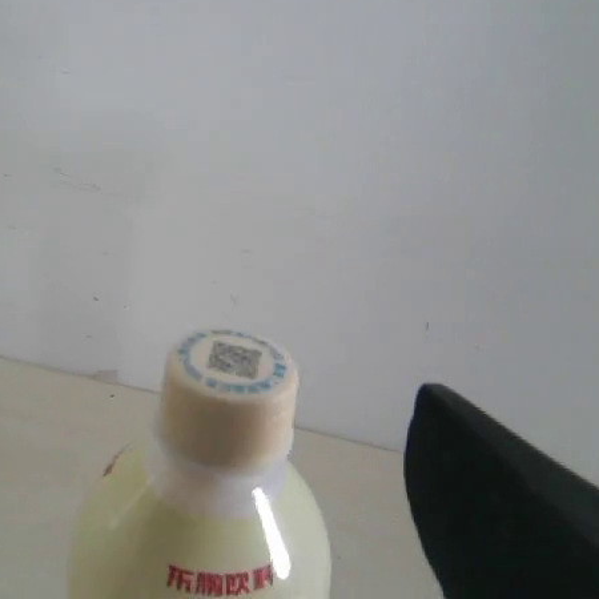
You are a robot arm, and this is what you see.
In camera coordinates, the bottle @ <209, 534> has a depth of 0.14 m.
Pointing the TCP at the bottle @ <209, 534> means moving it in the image down.
